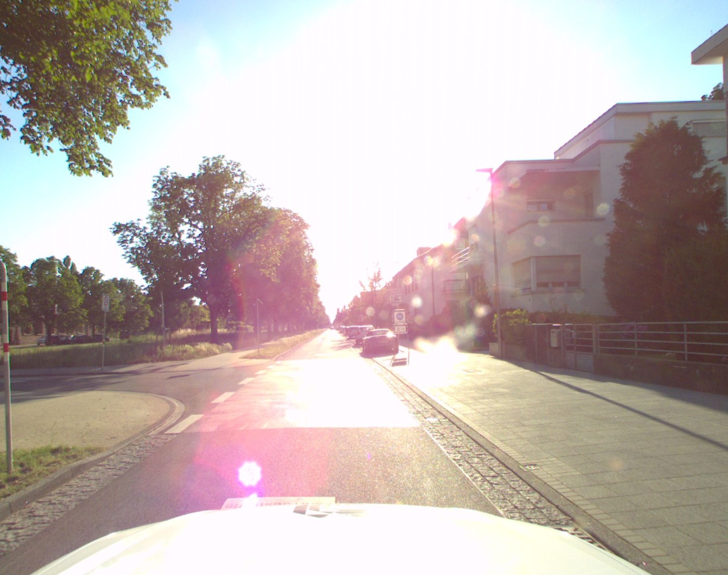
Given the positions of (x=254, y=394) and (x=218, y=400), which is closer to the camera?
(x=218, y=400)

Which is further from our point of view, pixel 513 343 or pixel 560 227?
pixel 560 227

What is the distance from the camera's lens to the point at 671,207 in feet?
55.9

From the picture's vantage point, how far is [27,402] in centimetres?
957

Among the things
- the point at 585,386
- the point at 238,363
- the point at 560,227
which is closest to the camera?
the point at 585,386

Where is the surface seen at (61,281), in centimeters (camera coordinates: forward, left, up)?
(5358, 3663, 77)

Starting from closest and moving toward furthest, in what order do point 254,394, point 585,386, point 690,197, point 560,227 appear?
point 585,386, point 254,394, point 690,197, point 560,227

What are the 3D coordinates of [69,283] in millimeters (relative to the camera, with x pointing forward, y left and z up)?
(53686, 35720, 534)

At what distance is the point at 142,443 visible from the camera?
6299 mm

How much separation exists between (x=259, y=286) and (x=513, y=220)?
31.7m

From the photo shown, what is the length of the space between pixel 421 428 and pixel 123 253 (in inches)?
1195

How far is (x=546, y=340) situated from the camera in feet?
47.6

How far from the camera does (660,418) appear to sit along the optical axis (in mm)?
6658

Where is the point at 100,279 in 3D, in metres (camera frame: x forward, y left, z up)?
(63.03, 37.36, 1.09)

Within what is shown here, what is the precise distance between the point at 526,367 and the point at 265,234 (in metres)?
23.6

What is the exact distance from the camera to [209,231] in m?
29.6

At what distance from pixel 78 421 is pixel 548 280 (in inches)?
810

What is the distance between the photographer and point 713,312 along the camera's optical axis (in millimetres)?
9238

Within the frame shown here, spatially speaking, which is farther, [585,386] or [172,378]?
[172,378]

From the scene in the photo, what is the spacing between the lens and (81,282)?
6040 centimetres

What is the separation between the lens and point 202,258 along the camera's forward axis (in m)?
30.7

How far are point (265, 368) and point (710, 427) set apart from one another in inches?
565

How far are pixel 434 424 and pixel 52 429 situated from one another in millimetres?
5960
